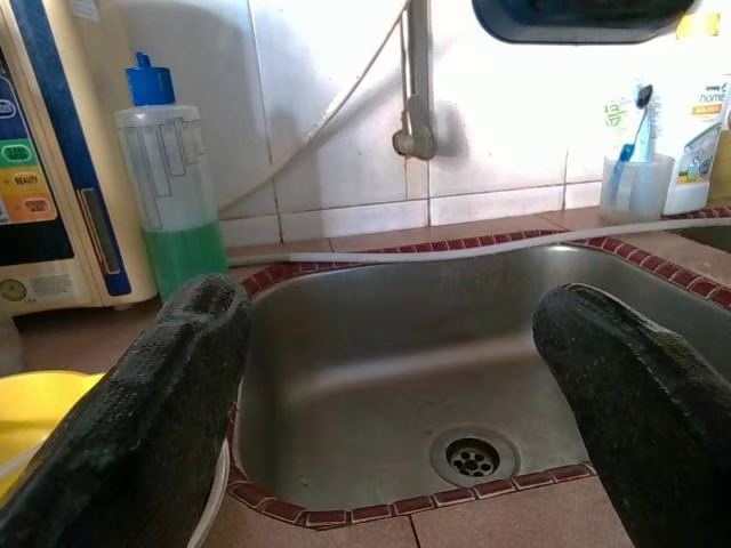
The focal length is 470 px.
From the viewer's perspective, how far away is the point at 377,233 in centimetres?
58.3

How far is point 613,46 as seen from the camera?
0.56 metres

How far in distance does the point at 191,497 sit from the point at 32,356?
353 mm

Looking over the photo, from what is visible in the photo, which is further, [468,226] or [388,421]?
[468,226]

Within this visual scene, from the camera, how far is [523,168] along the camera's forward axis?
0.60m

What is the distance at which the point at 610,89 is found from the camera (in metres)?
0.58

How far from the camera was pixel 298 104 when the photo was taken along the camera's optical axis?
1.694 feet

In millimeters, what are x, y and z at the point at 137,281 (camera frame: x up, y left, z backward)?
(-6, 188, -371)

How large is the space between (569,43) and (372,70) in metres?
0.24

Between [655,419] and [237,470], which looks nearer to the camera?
[655,419]

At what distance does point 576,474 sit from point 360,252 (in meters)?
0.34

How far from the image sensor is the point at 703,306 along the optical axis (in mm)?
391

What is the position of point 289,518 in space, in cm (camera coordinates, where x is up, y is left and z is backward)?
(-11.1, 3.5, -20.5)

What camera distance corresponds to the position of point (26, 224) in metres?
0.34

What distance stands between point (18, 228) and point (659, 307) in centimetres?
55.4

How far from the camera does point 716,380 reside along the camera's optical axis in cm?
6.4

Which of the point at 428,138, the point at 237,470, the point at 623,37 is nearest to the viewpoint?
the point at 237,470

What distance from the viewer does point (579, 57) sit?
1.832 feet

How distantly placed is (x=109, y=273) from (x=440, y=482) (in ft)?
1.11

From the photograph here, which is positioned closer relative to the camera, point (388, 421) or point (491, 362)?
point (388, 421)

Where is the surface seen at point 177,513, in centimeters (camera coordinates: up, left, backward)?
(-3.6, 2.9, -6.8)

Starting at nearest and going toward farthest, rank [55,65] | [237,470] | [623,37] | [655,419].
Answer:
[655,419] < [237,470] < [55,65] < [623,37]

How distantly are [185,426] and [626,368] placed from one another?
0.07 metres
